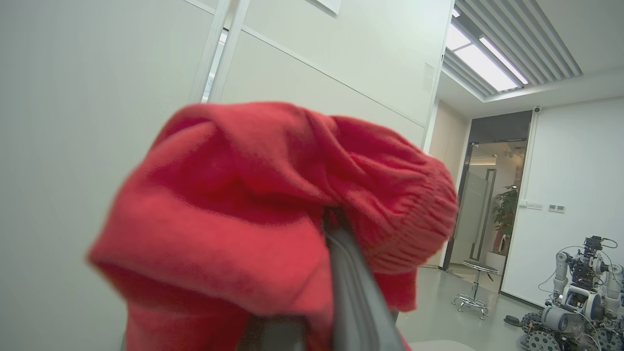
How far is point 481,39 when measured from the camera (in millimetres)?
2544

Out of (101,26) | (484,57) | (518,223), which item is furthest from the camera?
(518,223)

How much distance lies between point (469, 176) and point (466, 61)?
1.921 m

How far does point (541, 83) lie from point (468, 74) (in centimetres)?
88.5

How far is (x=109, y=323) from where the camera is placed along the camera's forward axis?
26.85 inches

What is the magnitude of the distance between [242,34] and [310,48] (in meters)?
0.262

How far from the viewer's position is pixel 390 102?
1.132 metres

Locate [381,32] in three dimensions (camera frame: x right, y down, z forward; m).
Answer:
(0.326, -0.656, 1.083)

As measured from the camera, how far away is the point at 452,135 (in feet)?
12.578

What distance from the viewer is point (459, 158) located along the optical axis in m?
3.967

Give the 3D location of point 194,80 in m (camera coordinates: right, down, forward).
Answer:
(-0.371, -0.301, 0.750)

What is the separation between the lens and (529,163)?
10.461 feet

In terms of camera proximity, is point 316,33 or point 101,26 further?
point 316,33

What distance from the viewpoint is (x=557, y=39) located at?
229.6 centimetres

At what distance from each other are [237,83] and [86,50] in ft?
1.354

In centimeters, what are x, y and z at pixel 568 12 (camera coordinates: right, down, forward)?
(239.0, -151.2, 202.4)

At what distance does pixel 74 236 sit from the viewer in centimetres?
63.5

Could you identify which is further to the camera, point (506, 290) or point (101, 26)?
point (506, 290)

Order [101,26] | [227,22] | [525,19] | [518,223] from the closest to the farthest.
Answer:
1. [101,26]
2. [227,22]
3. [525,19]
4. [518,223]

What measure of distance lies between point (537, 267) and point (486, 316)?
117.5cm

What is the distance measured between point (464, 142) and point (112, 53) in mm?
4613

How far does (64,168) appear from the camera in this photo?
61.6 cm

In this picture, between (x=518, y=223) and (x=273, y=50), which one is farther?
(x=518, y=223)
